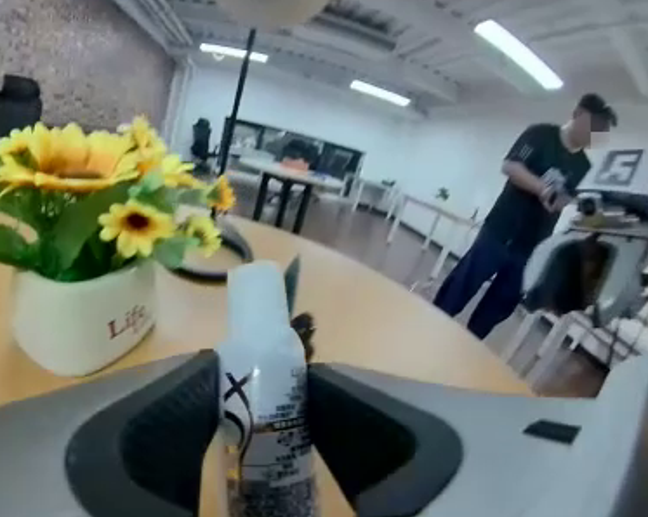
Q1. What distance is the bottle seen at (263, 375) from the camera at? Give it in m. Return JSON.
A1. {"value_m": 0.10}

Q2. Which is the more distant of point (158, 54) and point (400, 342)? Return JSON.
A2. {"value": "point (158, 54)"}

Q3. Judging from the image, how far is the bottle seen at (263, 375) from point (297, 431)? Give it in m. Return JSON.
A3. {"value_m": 0.03}

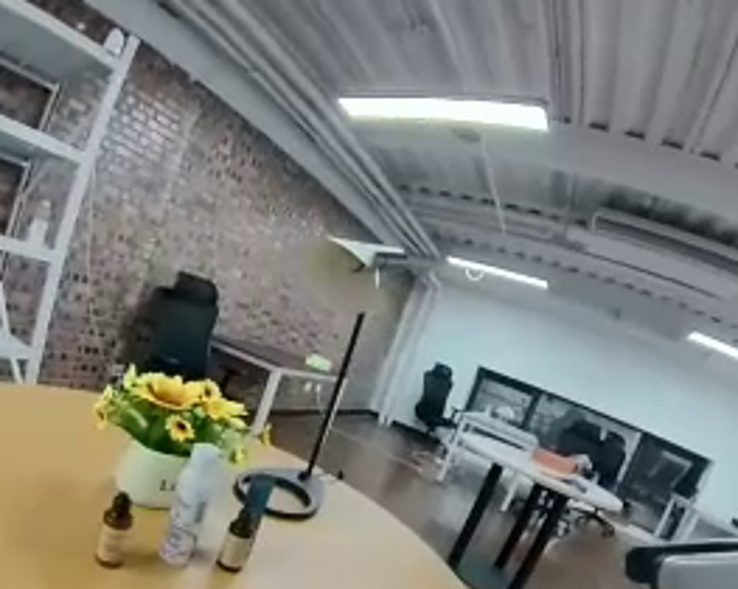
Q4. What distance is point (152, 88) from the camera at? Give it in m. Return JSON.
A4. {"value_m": 2.40}

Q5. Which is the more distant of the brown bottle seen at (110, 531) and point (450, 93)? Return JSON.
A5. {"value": "point (450, 93)"}

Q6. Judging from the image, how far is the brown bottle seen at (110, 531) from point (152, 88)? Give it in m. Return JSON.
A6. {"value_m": 2.80}

